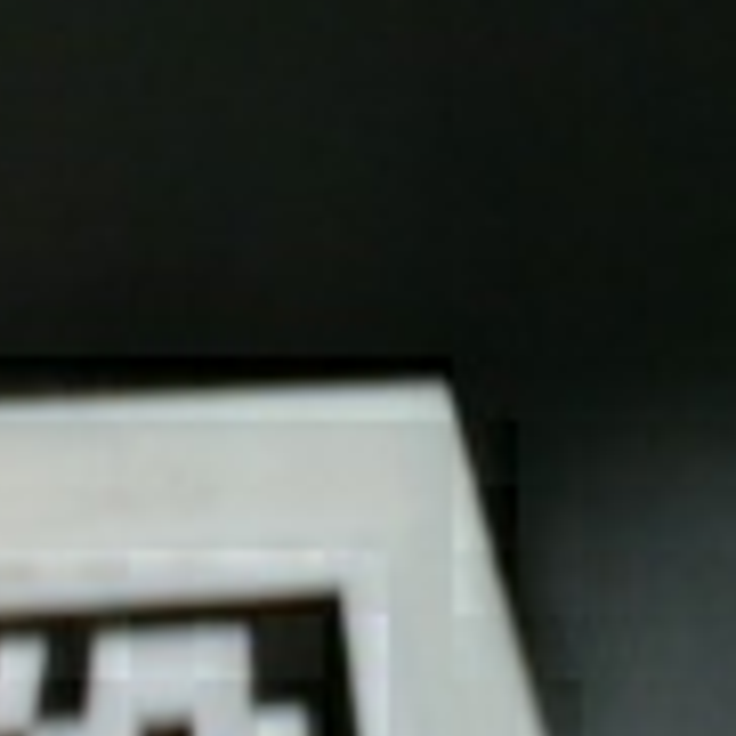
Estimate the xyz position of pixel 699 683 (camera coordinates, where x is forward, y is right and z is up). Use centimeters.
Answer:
(9.5, 2.4, -1.3)

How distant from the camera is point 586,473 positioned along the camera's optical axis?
9.2 cm

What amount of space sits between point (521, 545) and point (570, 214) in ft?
0.046

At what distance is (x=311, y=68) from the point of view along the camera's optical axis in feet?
0.283

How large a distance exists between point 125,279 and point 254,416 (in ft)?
0.035

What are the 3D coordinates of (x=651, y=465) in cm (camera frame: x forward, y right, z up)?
(9.2, 2.0, -0.4)

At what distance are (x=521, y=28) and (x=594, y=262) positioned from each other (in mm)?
11

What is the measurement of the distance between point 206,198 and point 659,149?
3.1cm

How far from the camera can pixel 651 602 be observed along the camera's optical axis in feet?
0.308

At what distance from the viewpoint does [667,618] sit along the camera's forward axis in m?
0.094

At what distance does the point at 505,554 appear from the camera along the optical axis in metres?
0.092

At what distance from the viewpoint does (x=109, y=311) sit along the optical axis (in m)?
0.088

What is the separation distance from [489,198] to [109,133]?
26 millimetres

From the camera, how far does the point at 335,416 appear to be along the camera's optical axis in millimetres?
87

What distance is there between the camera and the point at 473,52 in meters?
0.087

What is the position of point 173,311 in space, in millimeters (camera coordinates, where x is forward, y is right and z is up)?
(88, -14, 2)

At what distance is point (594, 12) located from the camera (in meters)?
0.087
